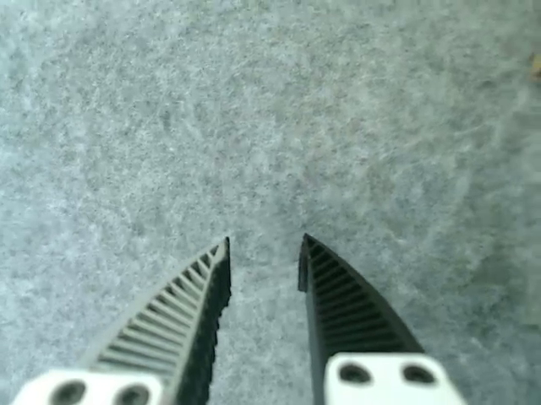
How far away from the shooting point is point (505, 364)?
0.137 metres

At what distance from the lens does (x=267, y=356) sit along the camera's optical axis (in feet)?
0.504

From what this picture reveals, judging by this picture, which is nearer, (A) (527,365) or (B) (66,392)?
(B) (66,392)

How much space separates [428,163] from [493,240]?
0.119 ft

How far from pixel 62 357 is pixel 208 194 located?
0.099m

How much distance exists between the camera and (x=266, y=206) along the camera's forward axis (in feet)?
0.511

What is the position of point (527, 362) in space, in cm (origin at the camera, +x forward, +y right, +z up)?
(13.6, 9.2, -5.5)

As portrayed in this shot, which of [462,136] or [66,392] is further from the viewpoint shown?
[462,136]

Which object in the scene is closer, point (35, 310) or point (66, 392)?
point (66, 392)

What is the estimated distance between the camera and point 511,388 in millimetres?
137

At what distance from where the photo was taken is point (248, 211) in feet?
0.516

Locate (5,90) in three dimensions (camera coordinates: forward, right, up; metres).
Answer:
(0.182, -0.127, 0.056)

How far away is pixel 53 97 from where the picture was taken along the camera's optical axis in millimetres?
177

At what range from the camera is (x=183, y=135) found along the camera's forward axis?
0.164 meters

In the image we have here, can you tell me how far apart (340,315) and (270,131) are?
86 mm

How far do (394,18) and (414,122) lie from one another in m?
0.042

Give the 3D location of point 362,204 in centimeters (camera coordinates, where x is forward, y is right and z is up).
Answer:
(14.9, 3.6, 0.1)

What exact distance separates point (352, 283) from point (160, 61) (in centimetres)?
12.6

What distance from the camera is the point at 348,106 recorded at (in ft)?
0.496

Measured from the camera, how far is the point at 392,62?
0.488 feet
